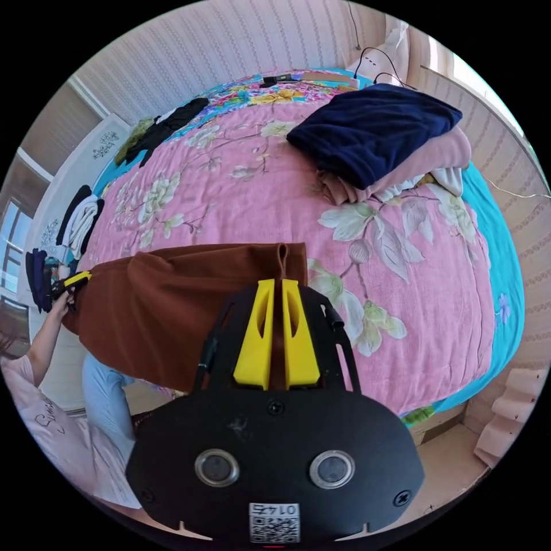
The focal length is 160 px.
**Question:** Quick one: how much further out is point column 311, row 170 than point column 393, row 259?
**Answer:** Point column 311, row 170 is farther by 7.4 centimeters.

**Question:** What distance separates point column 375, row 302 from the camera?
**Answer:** Looks like 20.0 centimeters.

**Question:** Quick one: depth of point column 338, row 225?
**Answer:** Maybe 23.5 centimeters.

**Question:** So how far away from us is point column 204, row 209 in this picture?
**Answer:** I'd say 30.5 centimeters.

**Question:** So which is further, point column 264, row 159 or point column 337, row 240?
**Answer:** Point column 264, row 159 is the farther one.

